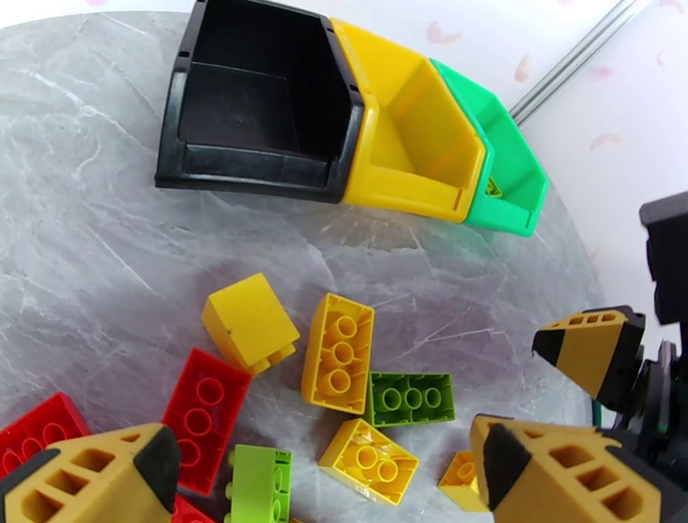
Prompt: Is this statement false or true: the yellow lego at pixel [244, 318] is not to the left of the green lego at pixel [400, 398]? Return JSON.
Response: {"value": "false"}

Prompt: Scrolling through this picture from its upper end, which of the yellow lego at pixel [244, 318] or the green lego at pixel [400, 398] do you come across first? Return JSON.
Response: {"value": "the yellow lego"}

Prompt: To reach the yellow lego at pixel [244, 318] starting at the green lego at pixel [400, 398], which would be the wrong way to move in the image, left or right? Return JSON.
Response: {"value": "right"}

